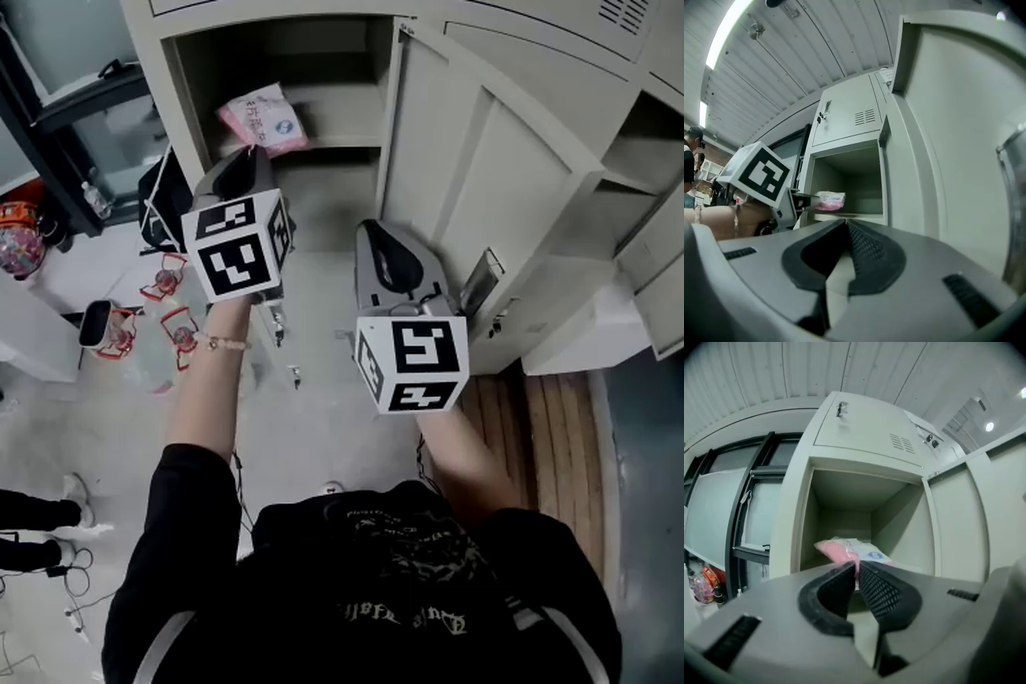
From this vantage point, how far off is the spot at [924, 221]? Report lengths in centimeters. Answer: 7.5
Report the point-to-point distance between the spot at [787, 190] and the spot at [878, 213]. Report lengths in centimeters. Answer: 56.2
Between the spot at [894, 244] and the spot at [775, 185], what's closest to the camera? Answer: spot at [894, 244]
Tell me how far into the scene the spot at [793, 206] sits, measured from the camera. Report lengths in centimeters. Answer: 12.5
